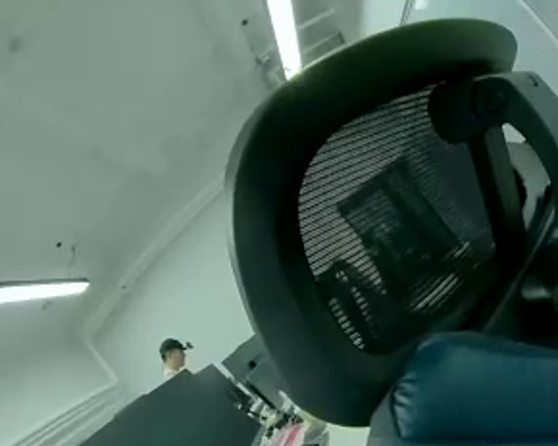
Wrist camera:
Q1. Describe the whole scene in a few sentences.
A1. A black mesh-backed office chair fills much of a tilted view of an indoor room, with something dark blue at the lower right. A person in a dark cap is visible in the background behind a dark panel, near a cluttered surface. The walls and ceiling are pale, and long bright lights hang overhead.

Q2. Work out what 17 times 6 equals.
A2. 17 times 6 equals 102.

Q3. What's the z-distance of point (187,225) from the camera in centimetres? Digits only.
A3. 359.1

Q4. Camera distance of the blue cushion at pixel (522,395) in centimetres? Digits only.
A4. 8.7

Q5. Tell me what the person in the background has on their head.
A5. The person has a dark cap on their head.

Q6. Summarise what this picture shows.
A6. It shows a tilted, low view of a room with a black mesh office chair up close and a person wearing a cap in the background.

